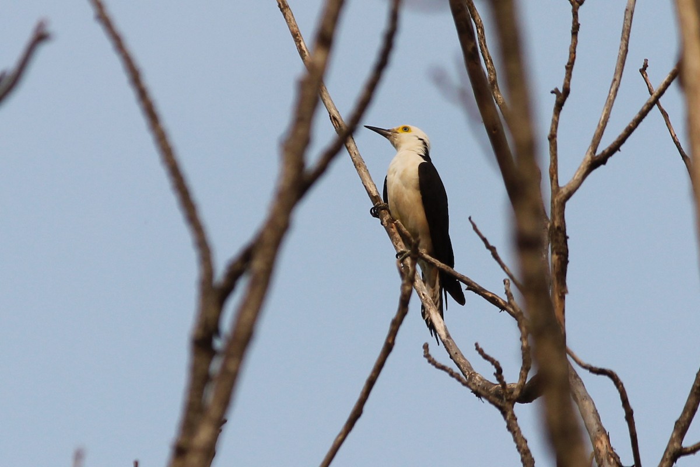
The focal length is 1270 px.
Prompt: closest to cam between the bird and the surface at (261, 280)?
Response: the surface at (261, 280)

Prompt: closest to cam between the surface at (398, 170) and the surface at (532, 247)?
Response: the surface at (532, 247)

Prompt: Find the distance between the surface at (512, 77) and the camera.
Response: 22.0 in

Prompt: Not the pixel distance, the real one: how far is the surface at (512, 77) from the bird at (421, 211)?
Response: 29.0 in

